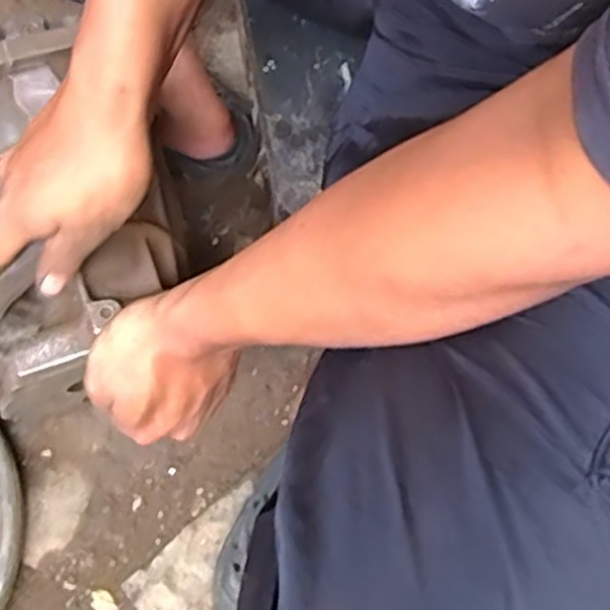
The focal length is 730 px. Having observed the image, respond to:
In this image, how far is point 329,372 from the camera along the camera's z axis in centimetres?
33.7

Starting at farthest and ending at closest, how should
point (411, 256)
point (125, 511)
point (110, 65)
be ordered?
point (125, 511), point (110, 65), point (411, 256)

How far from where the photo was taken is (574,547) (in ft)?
0.73

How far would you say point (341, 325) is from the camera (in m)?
0.32

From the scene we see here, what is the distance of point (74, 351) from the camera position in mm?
450

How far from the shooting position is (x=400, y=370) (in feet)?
0.95

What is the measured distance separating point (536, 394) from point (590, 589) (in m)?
0.06

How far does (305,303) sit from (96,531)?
1.394 feet

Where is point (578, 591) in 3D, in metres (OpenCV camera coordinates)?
(0.074, 0.077, 0.218)

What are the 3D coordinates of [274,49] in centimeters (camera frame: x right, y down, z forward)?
(-2.4, -19.8, 54.5)

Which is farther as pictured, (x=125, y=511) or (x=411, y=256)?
(x=125, y=511)

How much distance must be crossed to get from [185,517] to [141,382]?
0.865ft

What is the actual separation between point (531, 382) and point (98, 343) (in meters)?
0.27

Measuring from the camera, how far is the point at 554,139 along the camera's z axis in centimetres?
22.1

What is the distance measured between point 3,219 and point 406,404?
24.1cm

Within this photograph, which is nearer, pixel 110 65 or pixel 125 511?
pixel 110 65

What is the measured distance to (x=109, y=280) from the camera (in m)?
0.47

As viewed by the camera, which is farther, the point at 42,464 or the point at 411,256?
the point at 42,464

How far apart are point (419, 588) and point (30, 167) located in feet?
0.88

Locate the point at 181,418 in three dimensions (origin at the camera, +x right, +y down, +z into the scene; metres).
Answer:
(-0.077, 0.068, 0.460)

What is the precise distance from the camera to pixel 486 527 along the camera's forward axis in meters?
0.22

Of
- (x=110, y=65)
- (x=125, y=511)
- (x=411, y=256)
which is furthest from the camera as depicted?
(x=125, y=511)

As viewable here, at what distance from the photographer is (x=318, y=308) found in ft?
1.03
